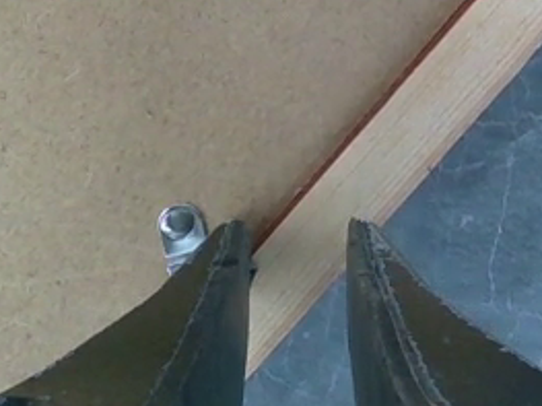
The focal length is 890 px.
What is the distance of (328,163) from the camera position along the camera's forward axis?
0.518 feet

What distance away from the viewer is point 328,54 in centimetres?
15.7

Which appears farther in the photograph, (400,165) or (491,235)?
(491,235)

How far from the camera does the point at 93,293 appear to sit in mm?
168

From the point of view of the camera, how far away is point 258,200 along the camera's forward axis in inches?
6.46

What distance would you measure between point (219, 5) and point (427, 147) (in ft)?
0.144

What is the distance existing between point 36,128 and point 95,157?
12mm

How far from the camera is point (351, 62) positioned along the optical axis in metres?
0.158

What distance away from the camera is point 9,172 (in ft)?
0.526

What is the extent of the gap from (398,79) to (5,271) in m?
0.080

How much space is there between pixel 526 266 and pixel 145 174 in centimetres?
8.0

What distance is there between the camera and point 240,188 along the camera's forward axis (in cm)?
16.3

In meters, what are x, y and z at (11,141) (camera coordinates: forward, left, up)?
(0.159, 0.046, 0.011)

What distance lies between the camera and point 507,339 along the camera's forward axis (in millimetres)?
186

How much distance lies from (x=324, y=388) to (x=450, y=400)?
0.362 feet

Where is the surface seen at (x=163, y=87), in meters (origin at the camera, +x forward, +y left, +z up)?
(0.157, 0.019, 0.021)

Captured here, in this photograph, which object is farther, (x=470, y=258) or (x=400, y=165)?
(x=470, y=258)

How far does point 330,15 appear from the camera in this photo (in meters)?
0.155

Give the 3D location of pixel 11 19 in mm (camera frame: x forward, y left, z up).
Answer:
(154, 45, 32)

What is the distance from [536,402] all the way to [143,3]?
4.09 inches
